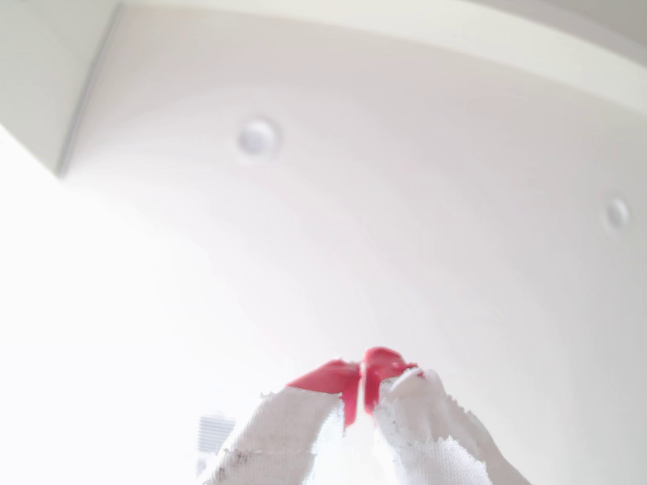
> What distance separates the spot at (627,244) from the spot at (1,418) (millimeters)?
837 millimeters.
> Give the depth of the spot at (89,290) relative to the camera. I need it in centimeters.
57.3 centimeters.
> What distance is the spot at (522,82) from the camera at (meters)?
0.649 meters.
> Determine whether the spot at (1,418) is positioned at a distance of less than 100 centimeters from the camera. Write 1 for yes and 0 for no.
1
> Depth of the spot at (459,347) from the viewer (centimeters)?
60.0 centimeters.
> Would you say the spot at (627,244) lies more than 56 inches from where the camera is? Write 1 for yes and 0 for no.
0
